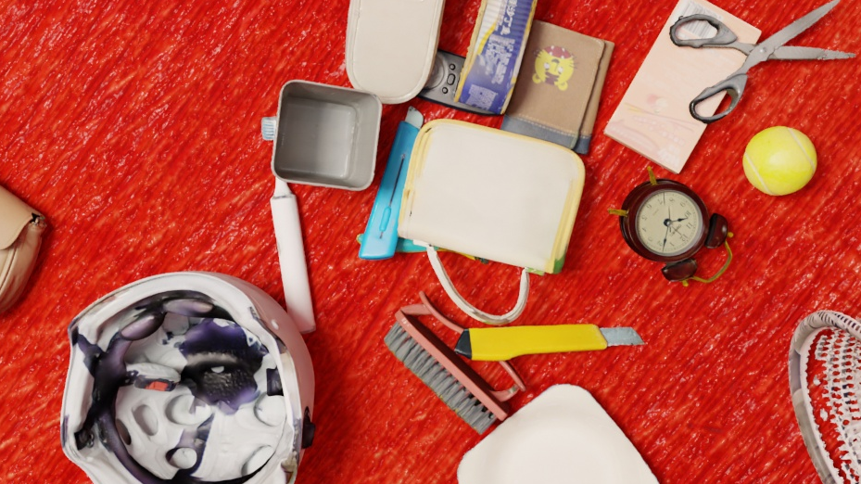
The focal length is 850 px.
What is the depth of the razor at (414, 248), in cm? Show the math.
Edge pixels: (355, 241), (472, 256)
Physical size across the view ≈ 11.7 cm
Size in pixels = sqrt((472 - 355)^2 + (256 - 241)^2) = 118 px
Distance from the camera = focal length * physical size / size in pixels = 850 * 11.7 / 118 = 84.3 cm
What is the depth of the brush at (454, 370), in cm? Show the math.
Edge pixels: (396, 314), (509, 414)
Physical size across the view ≈ 14.8 cm
Size in pixels = sqrt((509 - 396)^2 + (414 - 314)^2) = 151 px
Distance from the camera = focal length * physical size / size in pixels = 850 * 14.8 / 151 = 83.3 cm
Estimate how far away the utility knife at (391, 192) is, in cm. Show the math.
Edge pixels: (419, 112), (367, 259)
Physical size across the view ≈ 15.4 cm
Size in pixels = sqrt((419 - 367)^2 + (259 - 112)^2) = 156 px
Distance from the camera = focal length * physical size / size in pixels = 850 * 15.4 / 156 = 83.9 cm
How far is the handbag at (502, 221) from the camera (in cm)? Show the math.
Edge pixels: (518, 133), (471, 317)
Physical size across the view ≈ 18.1 cm
Size in pixels = sqrt((518 - 471)^2 + (317 - 133)^2) = 190 px
Distance from the camera = focal length * physical size / size in pixels = 850 * 18.1 / 190 = 81.0 cm
